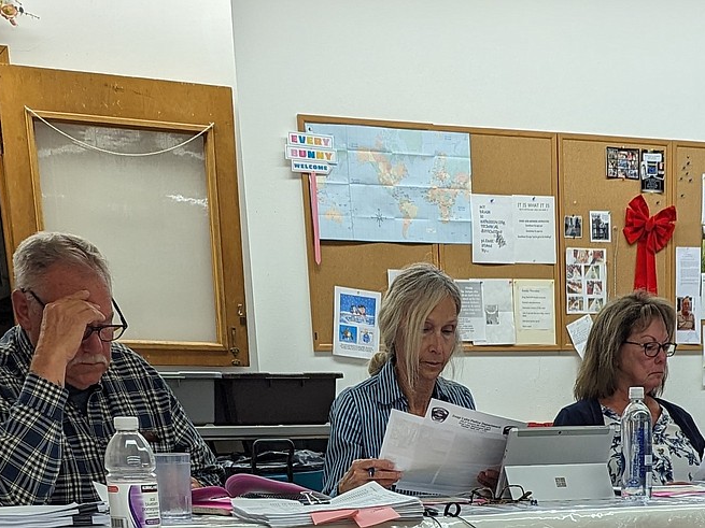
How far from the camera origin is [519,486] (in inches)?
62.8

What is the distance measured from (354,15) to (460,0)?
45 cm

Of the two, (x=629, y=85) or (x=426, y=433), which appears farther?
(x=629, y=85)

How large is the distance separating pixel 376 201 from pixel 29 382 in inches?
71.0

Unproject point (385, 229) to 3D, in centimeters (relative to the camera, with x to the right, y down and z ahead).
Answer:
(13, -13, 332)

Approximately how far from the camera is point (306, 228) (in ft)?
10.6

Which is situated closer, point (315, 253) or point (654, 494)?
point (654, 494)

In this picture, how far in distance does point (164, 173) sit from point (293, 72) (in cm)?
60

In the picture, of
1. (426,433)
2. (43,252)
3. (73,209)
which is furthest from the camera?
(73,209)

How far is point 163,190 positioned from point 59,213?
1.14 ft

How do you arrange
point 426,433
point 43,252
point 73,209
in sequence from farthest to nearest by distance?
1. point 73,209
2. point 43,252
3. point 426,433

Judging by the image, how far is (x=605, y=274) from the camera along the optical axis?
3544mm

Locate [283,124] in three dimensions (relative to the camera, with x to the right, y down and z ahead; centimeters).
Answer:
(-25, -52, 323)

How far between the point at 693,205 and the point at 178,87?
2.20 meters

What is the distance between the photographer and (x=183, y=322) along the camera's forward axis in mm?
3171

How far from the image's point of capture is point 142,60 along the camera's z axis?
313 centimetres

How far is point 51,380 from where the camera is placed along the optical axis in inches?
67.7

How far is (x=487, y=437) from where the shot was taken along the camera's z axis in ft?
5.33

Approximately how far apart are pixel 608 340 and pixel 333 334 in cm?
132

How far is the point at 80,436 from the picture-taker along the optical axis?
1.86 metres

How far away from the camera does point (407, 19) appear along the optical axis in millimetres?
3341

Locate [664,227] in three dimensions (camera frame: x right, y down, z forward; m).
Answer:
(1.35, -0.16, 3.56)

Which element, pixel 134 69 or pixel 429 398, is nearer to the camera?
pixel 429 398
